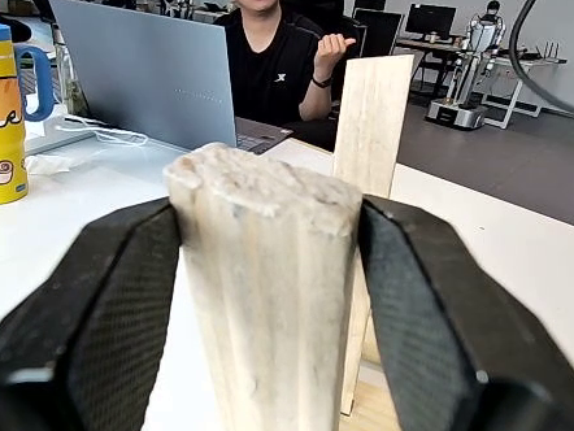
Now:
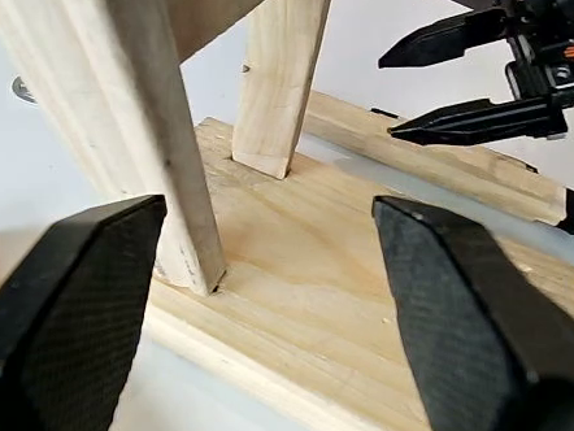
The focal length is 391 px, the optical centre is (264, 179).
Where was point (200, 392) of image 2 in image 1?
out of view
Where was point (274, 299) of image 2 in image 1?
out of view
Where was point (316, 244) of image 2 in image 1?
out of view
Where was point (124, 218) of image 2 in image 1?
on the gripper
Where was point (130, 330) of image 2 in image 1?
on the gripper
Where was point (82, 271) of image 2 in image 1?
on the gripper
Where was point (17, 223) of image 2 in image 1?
out of view
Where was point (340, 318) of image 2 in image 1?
out of view
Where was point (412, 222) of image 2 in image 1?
on the gripper
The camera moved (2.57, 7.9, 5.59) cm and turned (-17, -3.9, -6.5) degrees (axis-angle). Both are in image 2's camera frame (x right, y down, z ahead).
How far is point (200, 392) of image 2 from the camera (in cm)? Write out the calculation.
Same point in image 1: out of view, so can't triangulate
Estimated depth ≈ 16.0 cm
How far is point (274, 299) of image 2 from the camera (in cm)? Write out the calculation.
Same point in image 1: out of view, so can't triangulate
Estimated depth ≈ 17.1 cm
